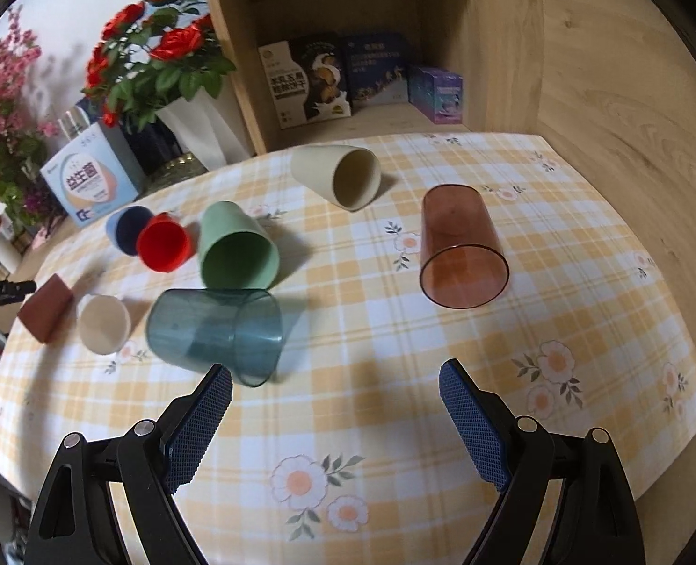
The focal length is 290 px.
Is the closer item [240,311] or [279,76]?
[240,311]

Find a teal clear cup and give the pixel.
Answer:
[216,330]

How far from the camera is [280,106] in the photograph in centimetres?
56.7

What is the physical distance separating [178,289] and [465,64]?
0.61 meters

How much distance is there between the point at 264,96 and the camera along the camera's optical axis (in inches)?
18.79

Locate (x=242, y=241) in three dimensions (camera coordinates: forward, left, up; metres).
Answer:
(0.289, 0.111, 0.044)

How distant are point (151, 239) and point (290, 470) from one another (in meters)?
0.29

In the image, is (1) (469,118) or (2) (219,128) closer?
(2) (219,128)

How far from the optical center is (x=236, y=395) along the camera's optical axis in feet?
0.66

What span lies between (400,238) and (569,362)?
200 mm

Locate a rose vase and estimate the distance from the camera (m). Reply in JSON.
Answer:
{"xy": [202, 126], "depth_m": 0.403}

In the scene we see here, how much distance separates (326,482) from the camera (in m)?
0.15

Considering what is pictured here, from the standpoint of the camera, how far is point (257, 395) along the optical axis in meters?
0.20

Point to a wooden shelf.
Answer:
(482, 52)

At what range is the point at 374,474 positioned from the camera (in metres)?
0.16

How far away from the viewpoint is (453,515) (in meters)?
0.13

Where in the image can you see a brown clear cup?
(459, 248)

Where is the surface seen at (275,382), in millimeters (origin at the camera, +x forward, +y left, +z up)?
(206, 55, -76)

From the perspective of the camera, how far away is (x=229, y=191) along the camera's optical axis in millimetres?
404

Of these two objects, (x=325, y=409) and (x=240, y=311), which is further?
(x=325, y=409)

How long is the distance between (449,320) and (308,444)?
0.464 feet
